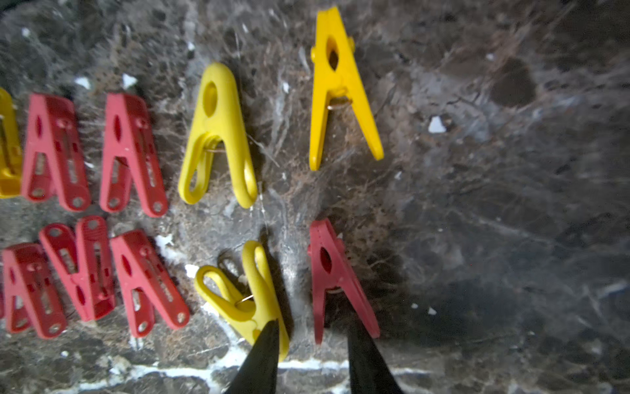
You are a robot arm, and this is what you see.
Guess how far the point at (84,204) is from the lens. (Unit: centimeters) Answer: 12.5 centimeters.
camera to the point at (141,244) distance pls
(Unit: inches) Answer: 4.8 inches.
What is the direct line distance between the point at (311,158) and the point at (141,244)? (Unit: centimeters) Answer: 10.5 centimeters.
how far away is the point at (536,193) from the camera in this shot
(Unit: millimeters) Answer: 91 millimeters.
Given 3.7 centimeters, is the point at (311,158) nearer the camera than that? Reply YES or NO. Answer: NO.
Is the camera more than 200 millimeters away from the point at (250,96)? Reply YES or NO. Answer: NO.
